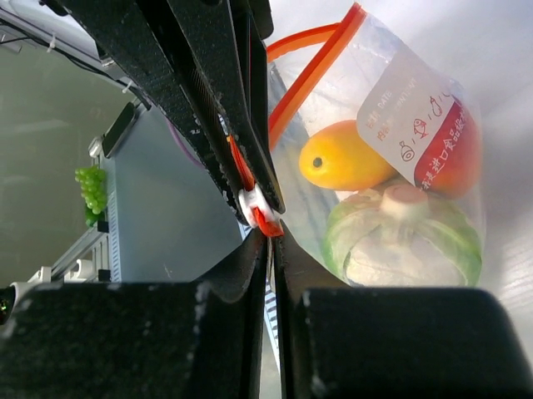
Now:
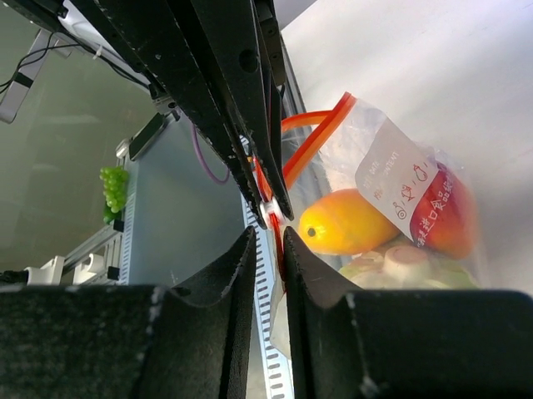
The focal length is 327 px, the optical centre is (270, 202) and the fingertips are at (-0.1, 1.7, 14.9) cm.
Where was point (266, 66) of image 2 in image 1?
[244, 9]
